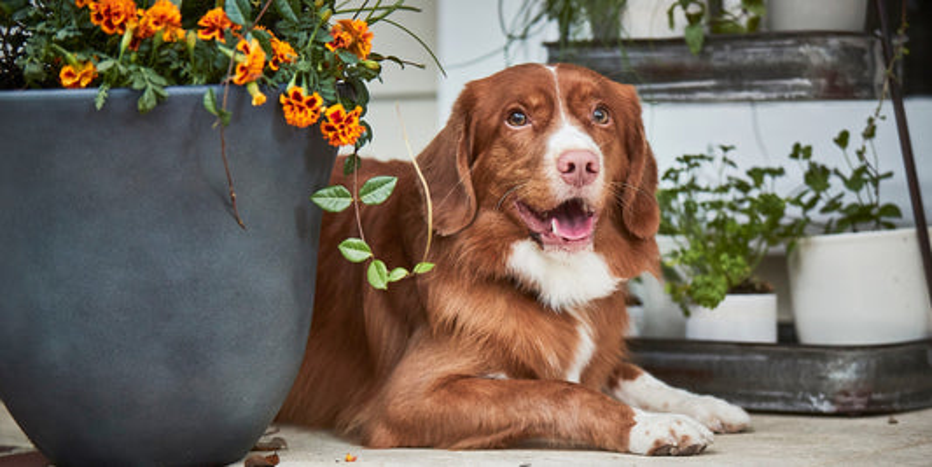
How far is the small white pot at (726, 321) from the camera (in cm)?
278.5
